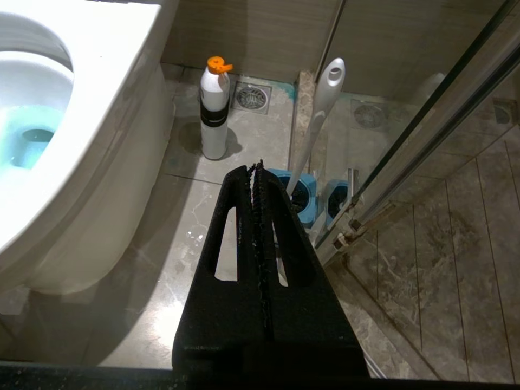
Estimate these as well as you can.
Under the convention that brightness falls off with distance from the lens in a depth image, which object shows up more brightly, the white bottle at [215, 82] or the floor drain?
the white bottle
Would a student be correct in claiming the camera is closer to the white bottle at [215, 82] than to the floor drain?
yes
